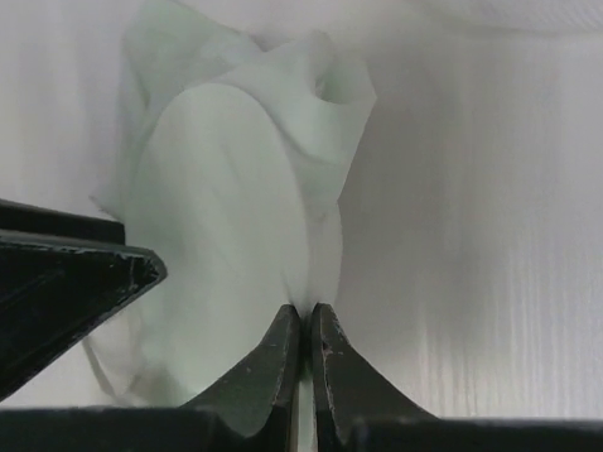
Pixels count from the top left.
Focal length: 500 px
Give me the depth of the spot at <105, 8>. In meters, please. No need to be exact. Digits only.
0.29
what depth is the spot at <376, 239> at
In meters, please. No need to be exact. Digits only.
0.21
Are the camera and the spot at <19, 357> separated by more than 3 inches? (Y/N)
Y
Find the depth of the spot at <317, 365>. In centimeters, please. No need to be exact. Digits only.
10
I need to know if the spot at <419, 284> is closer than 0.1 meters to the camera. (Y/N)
N
